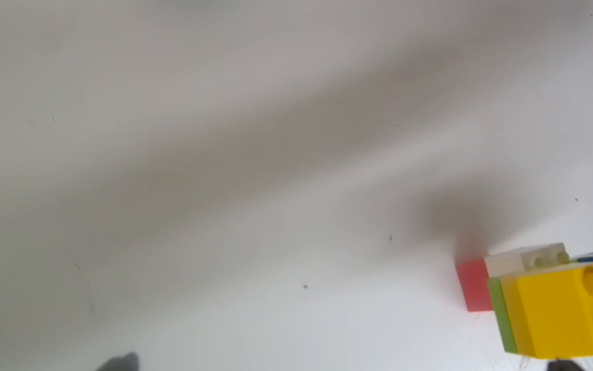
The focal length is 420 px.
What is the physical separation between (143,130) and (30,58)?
0.300 ft

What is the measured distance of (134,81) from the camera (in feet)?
1.01

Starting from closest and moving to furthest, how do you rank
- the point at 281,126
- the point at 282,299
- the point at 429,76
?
the point at 282,299 < the point at 281,126 < the point at 429,76

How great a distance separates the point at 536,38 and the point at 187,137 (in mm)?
329

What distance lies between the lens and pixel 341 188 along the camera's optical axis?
1.006 ft

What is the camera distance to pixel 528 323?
179 mm

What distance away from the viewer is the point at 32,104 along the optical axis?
296 millimetres

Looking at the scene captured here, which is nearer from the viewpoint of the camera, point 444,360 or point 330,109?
point 444,360

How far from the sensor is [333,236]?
0.30 m

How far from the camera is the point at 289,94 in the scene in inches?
12.63

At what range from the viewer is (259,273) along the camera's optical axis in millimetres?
285

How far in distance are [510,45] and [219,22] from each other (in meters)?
0.26

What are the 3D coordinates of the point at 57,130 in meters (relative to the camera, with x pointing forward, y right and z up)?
(0.294, -0.156, 0.036)

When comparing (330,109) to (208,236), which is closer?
(208,236)

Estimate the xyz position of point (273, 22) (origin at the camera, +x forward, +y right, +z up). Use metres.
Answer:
(0.336, -0.017, 0.127)

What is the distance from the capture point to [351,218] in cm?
30.2

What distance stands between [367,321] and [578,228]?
19.3 cm

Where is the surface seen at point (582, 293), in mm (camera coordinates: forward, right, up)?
(161, 116, -41)

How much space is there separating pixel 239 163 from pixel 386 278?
0.421ft

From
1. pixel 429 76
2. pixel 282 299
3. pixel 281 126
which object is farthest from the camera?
pixel 429 76

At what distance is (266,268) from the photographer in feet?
0.94

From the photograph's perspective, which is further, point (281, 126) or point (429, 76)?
point (429, 76)

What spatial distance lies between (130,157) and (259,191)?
8.8cm
